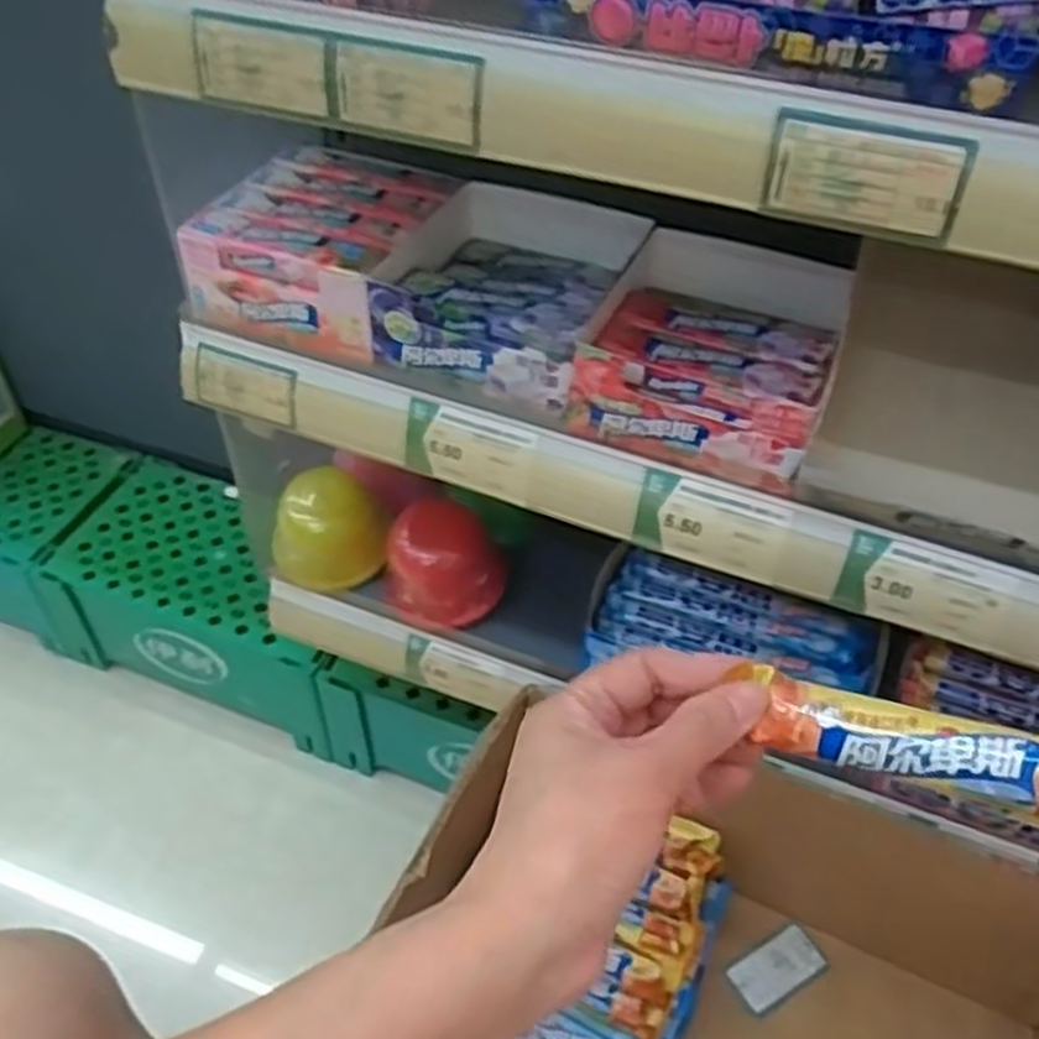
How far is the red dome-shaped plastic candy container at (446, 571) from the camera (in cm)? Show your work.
Edges: (446, 499), (447, 629)
True size ≈ 8.6 cm
Size in the image = √((447 − 446)² + (629 − 499)²) = 130 px
Focal length ≈ 980 px
Depth = focal length × true size ÷ size in the image = 980 × 8.6 ÷ 130 = 64.8 cm
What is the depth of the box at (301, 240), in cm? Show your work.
Edges: (193, 310), (459, 185)
True size ≈ 16.4 cm
Size in the image = √((459 − 193)² + (310 − 185)²) = 294 px
Depth = focal length × true size ÷ size in the image = 980 × 16.4 ÷ 294 = 54.7 cm
